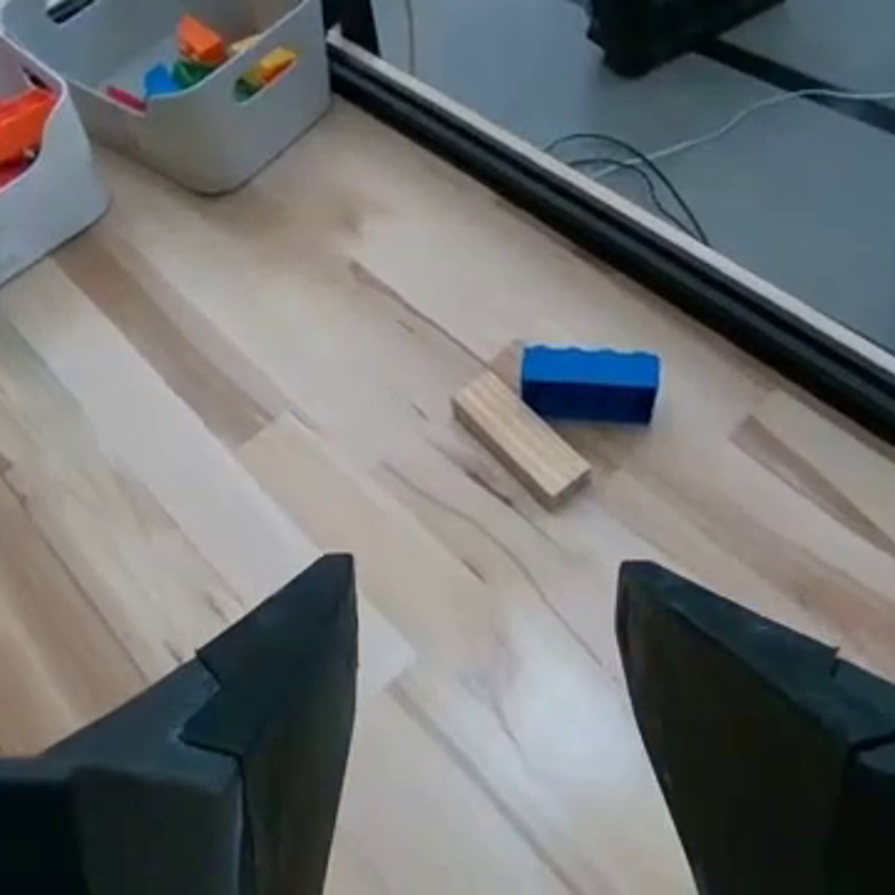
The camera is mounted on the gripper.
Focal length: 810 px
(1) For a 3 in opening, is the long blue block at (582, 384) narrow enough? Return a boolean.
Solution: true
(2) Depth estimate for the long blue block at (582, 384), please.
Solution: 15 in
